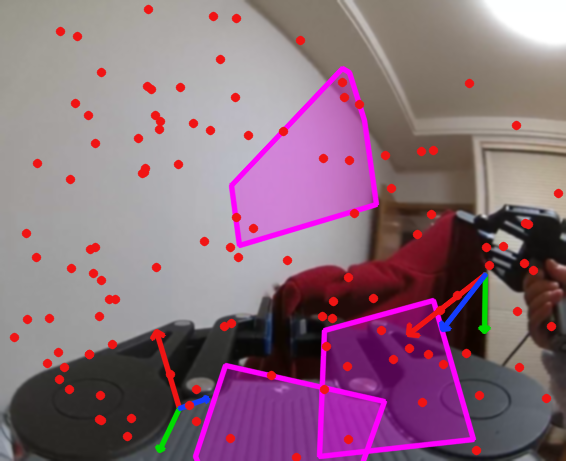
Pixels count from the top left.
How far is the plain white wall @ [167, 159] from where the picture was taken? 2.5 feet
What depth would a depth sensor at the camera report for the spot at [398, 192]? 9.1 feet
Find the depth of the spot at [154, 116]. 2.3 feet
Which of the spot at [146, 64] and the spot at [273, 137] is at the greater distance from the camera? The spot at [273, 137]
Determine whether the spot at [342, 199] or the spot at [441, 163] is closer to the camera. The spot at [342, 199]
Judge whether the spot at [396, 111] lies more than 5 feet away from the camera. Yep
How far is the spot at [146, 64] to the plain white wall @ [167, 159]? 1.1 feet
